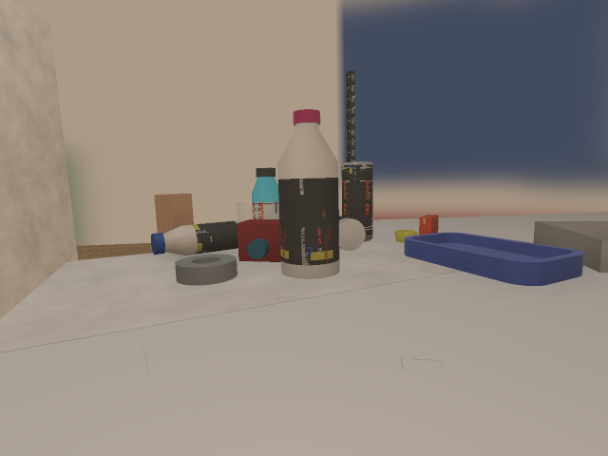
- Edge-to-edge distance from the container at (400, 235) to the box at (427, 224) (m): 0.010
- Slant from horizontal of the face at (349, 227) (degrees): 90
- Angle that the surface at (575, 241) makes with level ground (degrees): 90
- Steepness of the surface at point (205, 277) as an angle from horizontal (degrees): 90
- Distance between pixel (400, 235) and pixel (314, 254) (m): 0.247
